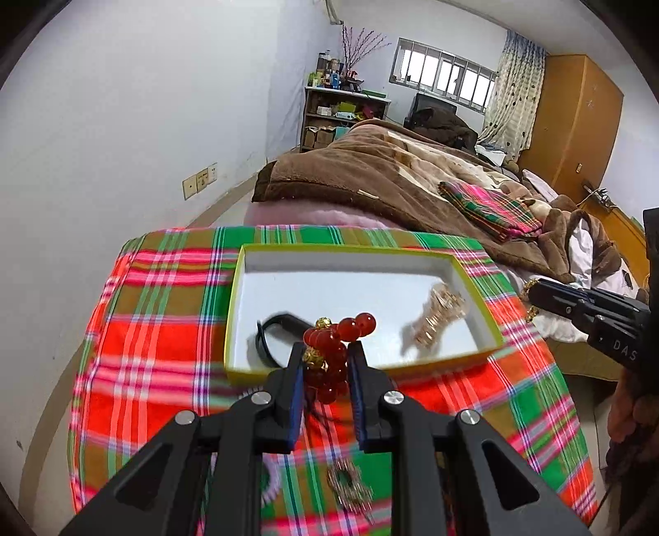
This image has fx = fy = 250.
What's the depth of the surface at (309, 300) in this frame? A rough figure will do. Tell me briefly. The surface at (309, 300) sits 27 centimetres from the camera.
Please report the distance between the lens and the surface at (181, 250). A rough figure will do. Use a full sentence. In camera coordinates, the surface at (181, 250) has a depth of 29 centimetres.
If I'm looking through this camera, how far away is the surface at (364, 74)? A rough figure will do. Use a full sentence. The surface at (364, 74) lies at roughly 180 centimetres from the camera.
what is distance of the surface at (384, 112) to the camera
A rough figure will do. Use a full sentence. Seen from the camera, the surface at (384, 112) lies at a depth of 173 centimetres.
Say how far the surface at (364, 74) is from the surface at (168, 347). A rough figure will do. Use a full sentence. The distance from the surface at (364, 74) to the surface at (168, 347) is 267 centimetres.
is the surface at (168, 347) more distant from the lens than the surface at (220, 147) no
depth from camera for the surface at (217, 266)
A rough figure will do. Use a full sentence. As far as I can tell, the surface at (217, 266) is 29 centimetres from the camera.
